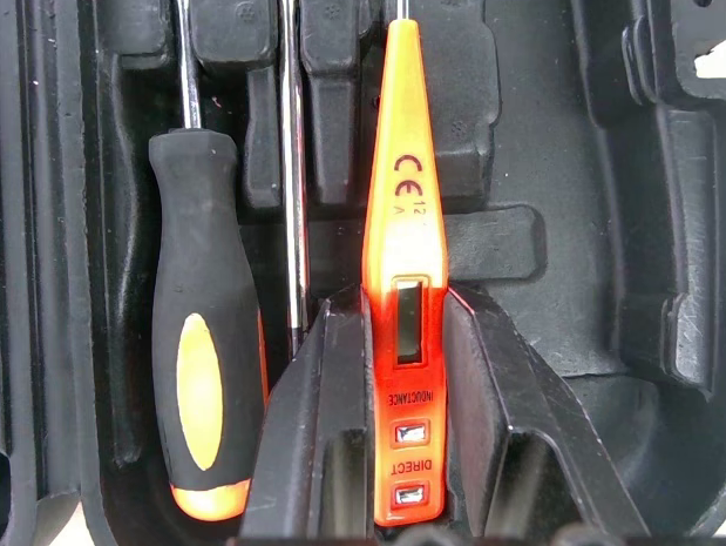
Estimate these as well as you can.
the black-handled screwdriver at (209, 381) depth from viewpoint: 3.6 in
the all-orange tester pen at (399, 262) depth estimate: 3.5 in
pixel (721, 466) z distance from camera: 3.9 in
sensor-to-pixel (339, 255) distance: 4.4 in
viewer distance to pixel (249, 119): 4.1 in
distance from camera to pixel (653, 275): 4.3 in
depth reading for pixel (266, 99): 4.0 in
